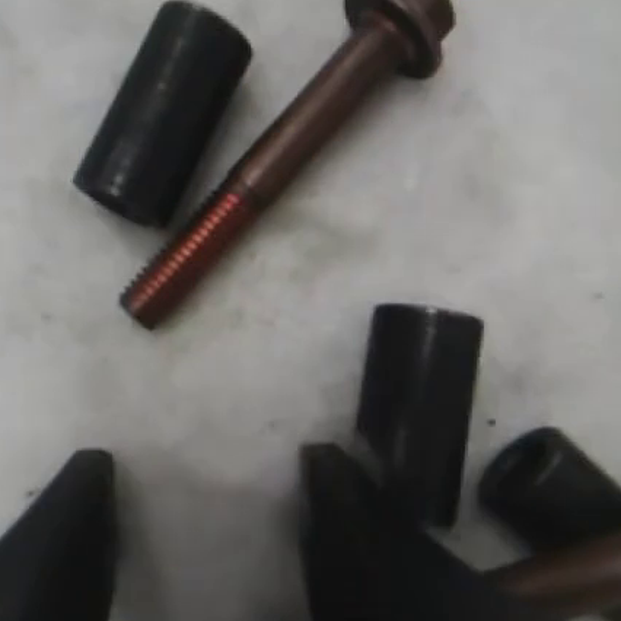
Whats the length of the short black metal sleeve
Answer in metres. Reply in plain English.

0.031 m, roughly.

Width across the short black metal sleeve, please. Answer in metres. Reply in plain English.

Around 0.017 m across.

